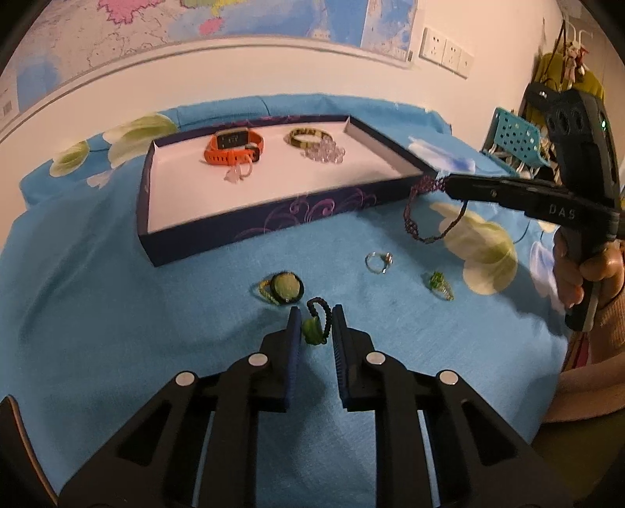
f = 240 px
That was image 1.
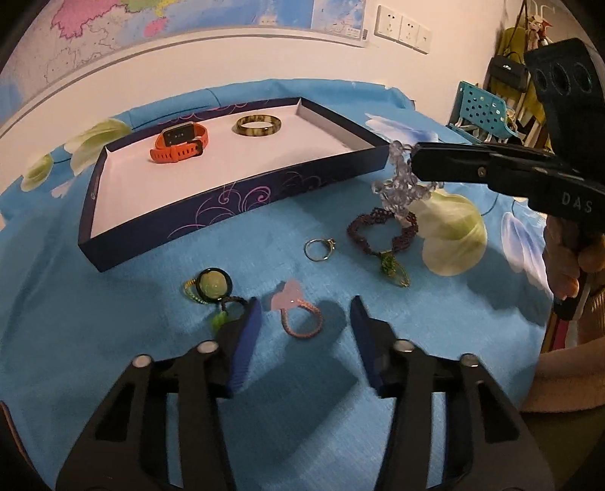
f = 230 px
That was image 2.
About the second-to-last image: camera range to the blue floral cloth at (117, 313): 11.6 cm
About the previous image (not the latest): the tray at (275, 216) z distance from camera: 17.3 cm
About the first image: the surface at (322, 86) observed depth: 37.2 cm
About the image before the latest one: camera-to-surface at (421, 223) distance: 22.0 cm
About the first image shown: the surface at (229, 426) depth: 4.9 cm
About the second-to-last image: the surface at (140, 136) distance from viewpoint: 25.9 cm
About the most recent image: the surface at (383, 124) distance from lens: 35.2 cm
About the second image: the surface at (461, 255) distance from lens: 17.0 cm
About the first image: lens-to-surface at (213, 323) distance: 12.8 cm
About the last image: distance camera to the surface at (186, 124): 23.1 cm
